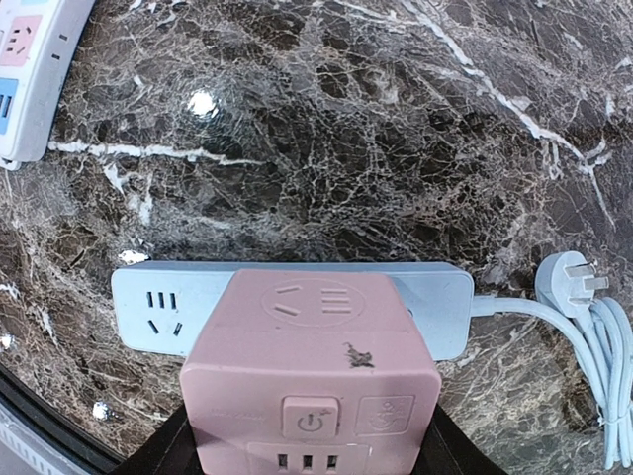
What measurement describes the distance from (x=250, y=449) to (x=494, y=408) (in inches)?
6.99

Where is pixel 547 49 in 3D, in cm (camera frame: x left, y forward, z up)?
(-14.0, 14.2, 11.0)

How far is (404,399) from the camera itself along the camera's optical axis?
68 mm

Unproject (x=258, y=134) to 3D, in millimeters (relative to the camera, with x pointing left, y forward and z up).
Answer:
(24, 161, 51)

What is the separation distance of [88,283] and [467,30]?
10.44 inches

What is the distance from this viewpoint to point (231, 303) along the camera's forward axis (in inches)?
3.69

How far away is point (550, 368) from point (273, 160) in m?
0.212

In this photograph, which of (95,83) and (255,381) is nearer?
(255,381)

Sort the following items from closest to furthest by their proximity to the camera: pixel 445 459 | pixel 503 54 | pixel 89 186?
pixel 445 459
pixel 503 54
pixel 89 186

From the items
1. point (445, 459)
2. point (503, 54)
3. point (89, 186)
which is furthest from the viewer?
point (89, 186)

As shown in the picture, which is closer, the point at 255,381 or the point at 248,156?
the point at 255,381

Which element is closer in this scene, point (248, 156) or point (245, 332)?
point (245, 332)

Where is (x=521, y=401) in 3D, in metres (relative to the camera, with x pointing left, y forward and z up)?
(-0.140, 0.174, -0.106)

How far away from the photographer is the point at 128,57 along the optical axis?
0.520 feet

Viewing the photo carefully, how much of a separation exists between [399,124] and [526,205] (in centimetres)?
8.3

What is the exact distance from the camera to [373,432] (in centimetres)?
7.1

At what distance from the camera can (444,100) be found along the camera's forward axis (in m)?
0.153

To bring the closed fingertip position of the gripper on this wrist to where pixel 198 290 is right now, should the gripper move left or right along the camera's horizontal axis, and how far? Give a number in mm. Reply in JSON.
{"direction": "left", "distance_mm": 49}

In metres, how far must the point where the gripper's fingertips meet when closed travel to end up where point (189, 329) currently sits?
0.078

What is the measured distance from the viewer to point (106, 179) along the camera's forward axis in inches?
6.68

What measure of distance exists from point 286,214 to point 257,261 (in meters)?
0.028

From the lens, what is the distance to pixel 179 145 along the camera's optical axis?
0.164 meters

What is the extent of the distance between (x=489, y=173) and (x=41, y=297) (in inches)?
11.50

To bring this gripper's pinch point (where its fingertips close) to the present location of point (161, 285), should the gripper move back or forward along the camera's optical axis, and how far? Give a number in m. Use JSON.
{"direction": "forward", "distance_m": 0.053}

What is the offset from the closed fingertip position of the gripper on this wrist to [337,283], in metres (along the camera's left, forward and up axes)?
(-0.009, 0.016, 0.037)

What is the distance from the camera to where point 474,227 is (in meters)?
0.161

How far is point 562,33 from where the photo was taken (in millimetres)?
139
